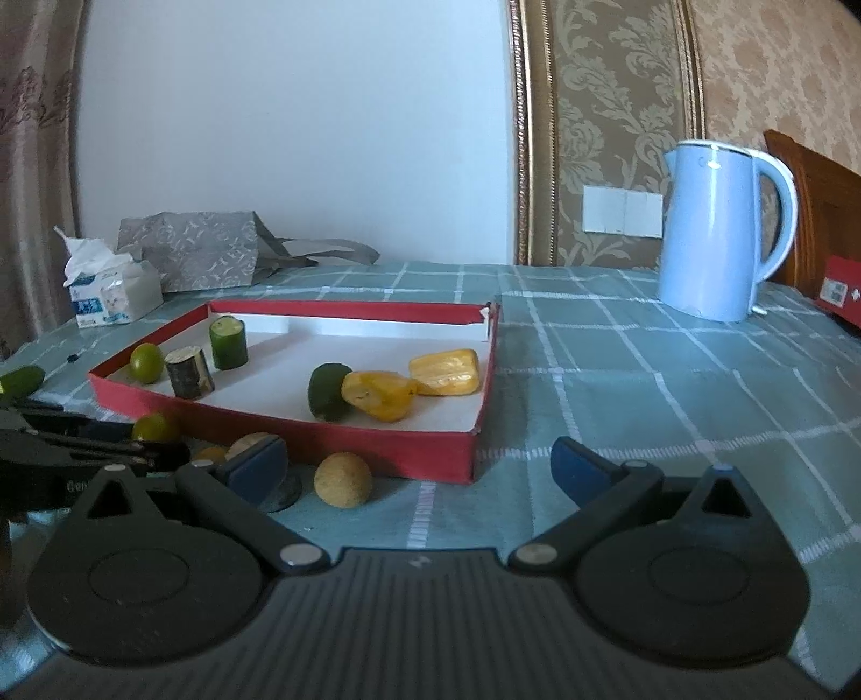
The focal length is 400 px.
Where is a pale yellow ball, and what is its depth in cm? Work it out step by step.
Location: (343, 478)
Edges: (313, 480), (373, 480)
Size in the image = 373 - 313 = 60 px
True size: about 2.9 cm
Depth = focal length * true size / size in the image = 400 * 2.9 / 60 = 19.3 cm
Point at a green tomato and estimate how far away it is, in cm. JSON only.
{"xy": [155, 427], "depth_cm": 20.3}
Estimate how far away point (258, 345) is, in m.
0.374
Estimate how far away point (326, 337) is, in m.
0.386
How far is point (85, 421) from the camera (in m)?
0.176
